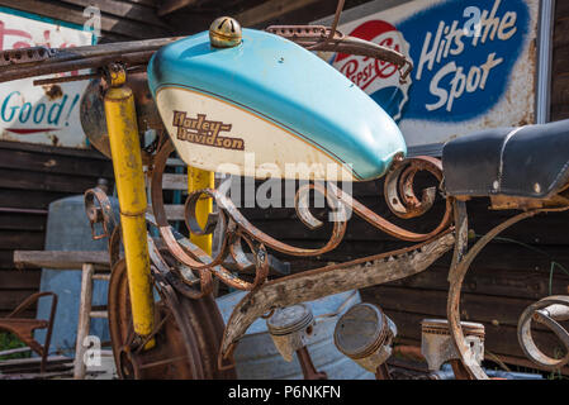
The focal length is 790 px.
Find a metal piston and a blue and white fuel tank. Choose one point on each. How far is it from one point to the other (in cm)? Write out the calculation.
Metal piston: at (294, 337), depth: about 157.9 cm
Blue and white fuel tank: at (268, 110), depth: about 145.8 cm
Gap across the image: about 44.2 cm
Depth gap = 157.9 - 145.8 = 12.1 cm
Distance = sqrt(gap across the image^2 + depth gap^2) = sqrt(44.2^2 + 12.1^2) = 45.8 cm
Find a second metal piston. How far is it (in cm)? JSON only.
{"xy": [365, 336], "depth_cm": 146.3}
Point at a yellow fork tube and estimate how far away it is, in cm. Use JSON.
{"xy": [131, 200], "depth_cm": 171.4}
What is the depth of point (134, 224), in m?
1.742
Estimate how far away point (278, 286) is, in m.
1.598
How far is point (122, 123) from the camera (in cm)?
167.0
